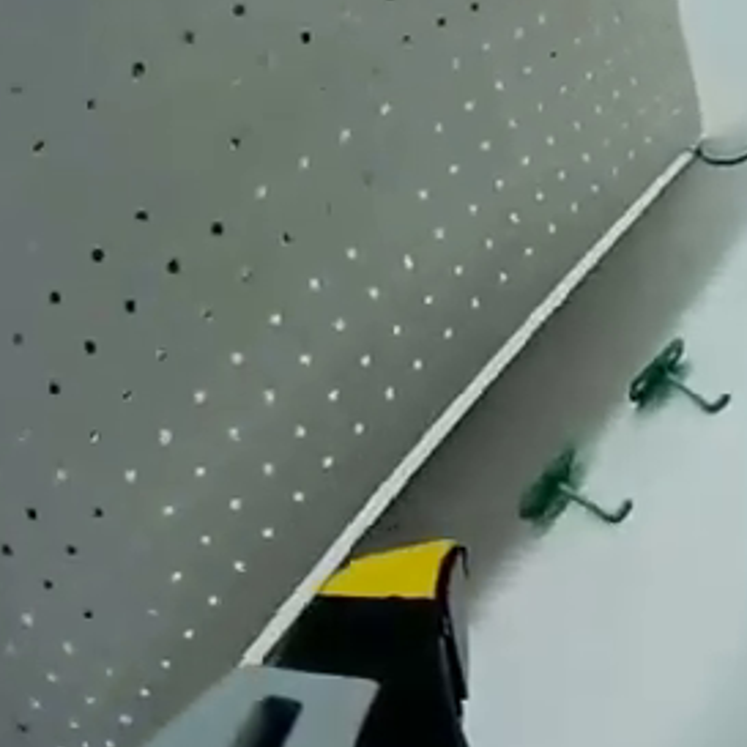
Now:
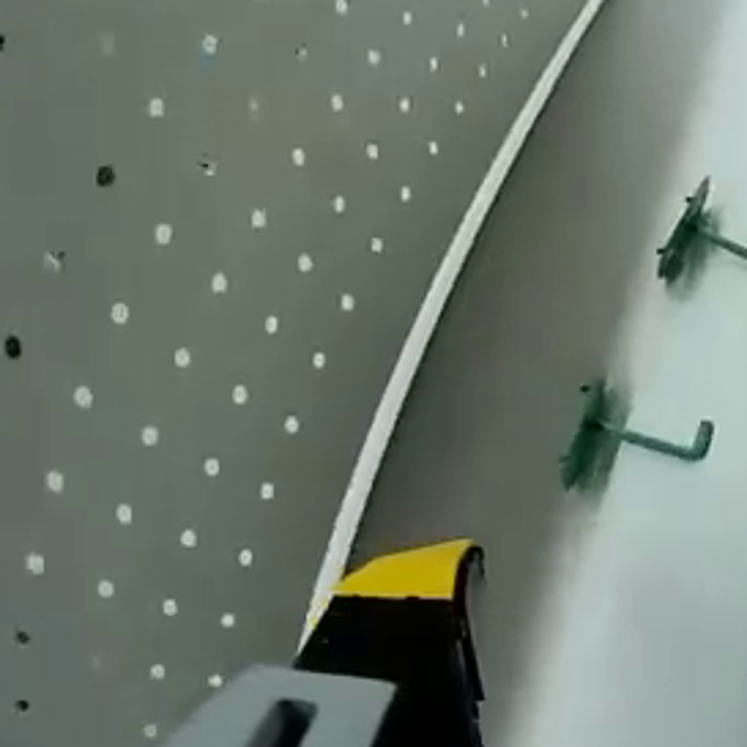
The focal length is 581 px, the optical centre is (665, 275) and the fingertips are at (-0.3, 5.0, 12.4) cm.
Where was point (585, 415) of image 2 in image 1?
[549, 473]
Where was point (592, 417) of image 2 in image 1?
[558, 476]
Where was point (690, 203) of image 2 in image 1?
[663, 354]
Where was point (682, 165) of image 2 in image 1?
[676, 329]
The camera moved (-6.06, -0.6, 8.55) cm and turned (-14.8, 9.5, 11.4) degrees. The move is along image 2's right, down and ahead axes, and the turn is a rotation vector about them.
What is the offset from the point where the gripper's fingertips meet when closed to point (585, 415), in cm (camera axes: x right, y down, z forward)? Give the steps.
In image 1: (549, 473)
Lens distortion: small
Without the rotation = (549, 473) rotated by (14.8, -9.5, -11.4) degrees = (481, 349)
Parallax in x = 481 − 585 = -104 px
Pixels from centre = 481 − 665 = -184 px
Depth = (focal length × move right − pixels from centre × move ahead) / parallax = (581 × (-6.06) − (-184) × 8.55) / (-104) = (-3520.86 − (-1573.2)) / (-104) = -1947.66 / (-104) = 18.7 cm
Right of the camera ≈ -2.7 cm
Down from the camera ≈ 4.7 cm
From the fingertips = (right, down, depth) − fingertips = (-2.7, 4.7, 18.7) − (-0.3, 5.0, 12.4) = (-2.4, -0.3, 6.3) cm
Between the fingers? no
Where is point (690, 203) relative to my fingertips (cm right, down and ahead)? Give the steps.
In image 1: (663, 354)
Lens distortion: small
Without the rotation = (663, 354) rotated by (14.8, -9.5, -11.4) degrees = (567, 212)
Parallax in x = 567 − 690 = -123 px
Pixels from centre = 567 − 665 = -98 px
Depth = (focal length × move right − pixels from centre × move ahead) / parallax = (581 × (-6.06) − (-98) × 8.55) / (-123) = (-3520.86 − (-837.9)) / (-123) = -2682.96 / (-123) = 21.8 cm
Right of the camera = (x − centre x) × depth / focal length = (690 − 665) × 21.8 / 581 = 0.9 cm
Down from the camera = (y − centre y) × depth / focal length = (203 − 275) × 21.8 / 581 = -2.7 cm
From the fingertips = (right, down, depth) − fingertips = (0.9, -2.7, 21.8) − (-0.3, 5.0, 12.4) = (1.2, -7.7, 9.4) cm
Between the fingers? no
